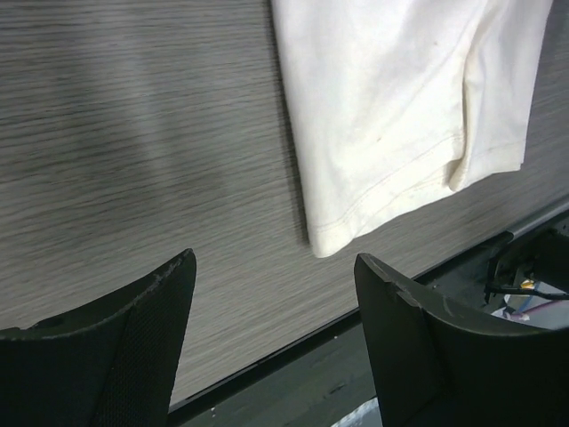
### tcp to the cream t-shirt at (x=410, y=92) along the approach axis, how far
approx. 126 mm

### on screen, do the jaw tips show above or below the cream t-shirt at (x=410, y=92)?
below

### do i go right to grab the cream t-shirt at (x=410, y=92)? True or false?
true

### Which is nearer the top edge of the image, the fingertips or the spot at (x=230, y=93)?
the spot at (x=230, y=93)

